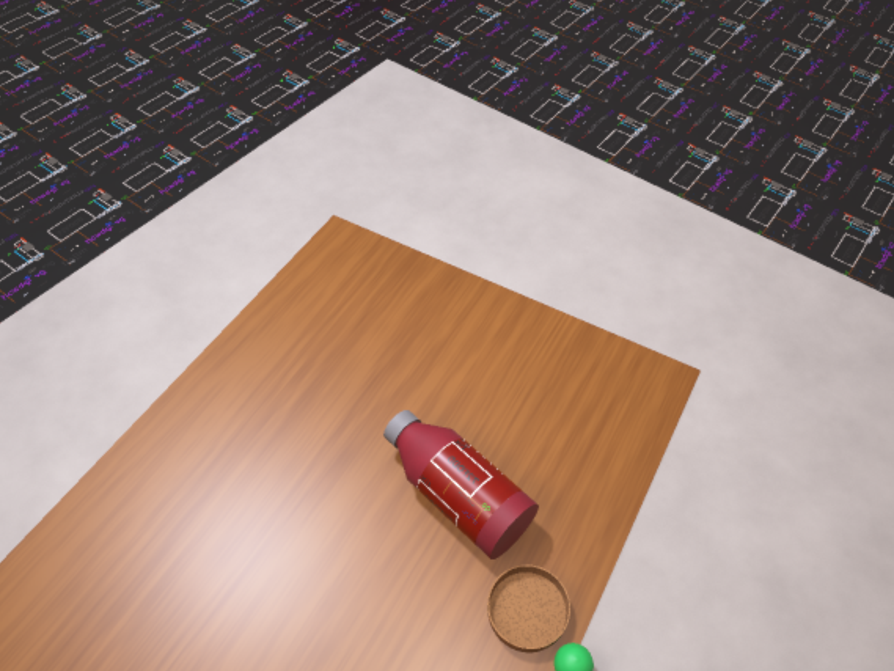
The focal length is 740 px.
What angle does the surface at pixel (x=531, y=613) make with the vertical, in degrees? 90
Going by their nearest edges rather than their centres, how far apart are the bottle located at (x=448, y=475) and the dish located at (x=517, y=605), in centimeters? 1.3
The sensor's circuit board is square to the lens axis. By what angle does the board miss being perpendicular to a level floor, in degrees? 53
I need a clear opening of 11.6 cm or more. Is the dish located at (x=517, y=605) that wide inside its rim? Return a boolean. false
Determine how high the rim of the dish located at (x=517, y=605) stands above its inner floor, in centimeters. 1.1
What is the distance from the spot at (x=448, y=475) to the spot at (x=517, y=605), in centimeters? 10.8
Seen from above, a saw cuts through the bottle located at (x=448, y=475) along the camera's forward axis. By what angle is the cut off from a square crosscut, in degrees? 46
